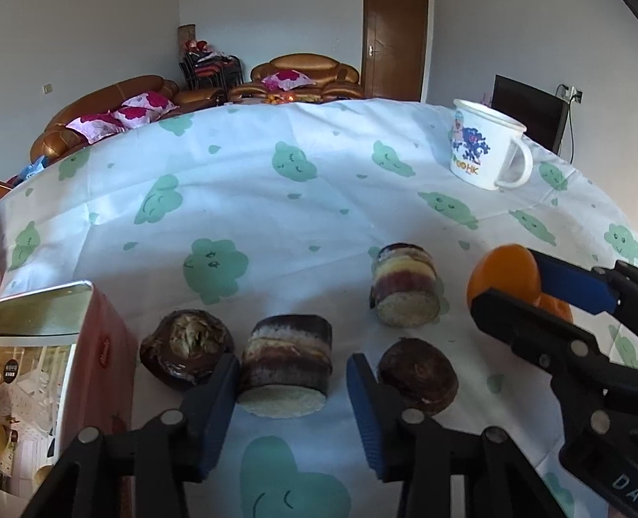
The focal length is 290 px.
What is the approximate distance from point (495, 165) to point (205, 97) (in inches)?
130.01

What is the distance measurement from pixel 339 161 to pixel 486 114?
186 millimetres

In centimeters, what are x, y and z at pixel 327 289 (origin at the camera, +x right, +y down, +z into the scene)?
(0.5, 1.8, 17.8)

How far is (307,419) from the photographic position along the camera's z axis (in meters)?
0.116

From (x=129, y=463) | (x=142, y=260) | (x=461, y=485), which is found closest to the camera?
(x=129, y=463)

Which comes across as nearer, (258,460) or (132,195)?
(258,460)

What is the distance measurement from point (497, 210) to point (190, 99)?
335.7 centimetres

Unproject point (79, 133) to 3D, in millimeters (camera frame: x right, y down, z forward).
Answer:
(-1778, -1040, 1505)

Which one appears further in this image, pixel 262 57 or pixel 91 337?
pixel 262 57

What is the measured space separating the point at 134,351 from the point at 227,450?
3.02 inches

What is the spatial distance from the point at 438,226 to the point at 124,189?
30.5cm

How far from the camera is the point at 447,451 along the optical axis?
0.058 meters

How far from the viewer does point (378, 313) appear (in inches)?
6.06

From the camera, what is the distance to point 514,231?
0.248 meters

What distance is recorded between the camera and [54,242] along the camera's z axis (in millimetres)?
204

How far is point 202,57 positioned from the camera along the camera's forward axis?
9.776ft

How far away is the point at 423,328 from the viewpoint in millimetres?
158

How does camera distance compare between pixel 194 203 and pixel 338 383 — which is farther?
pixel 194 203

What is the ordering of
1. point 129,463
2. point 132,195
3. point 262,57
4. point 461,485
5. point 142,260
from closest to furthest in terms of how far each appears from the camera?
point 129,463
point 461,485
point 142,260
point 132,195
point 262,57

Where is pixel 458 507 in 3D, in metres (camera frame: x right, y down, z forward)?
(0.066, 0.106, 0.082)

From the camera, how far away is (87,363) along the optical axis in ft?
0.281

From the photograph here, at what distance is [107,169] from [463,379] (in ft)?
1.195

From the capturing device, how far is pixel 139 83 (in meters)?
2.287
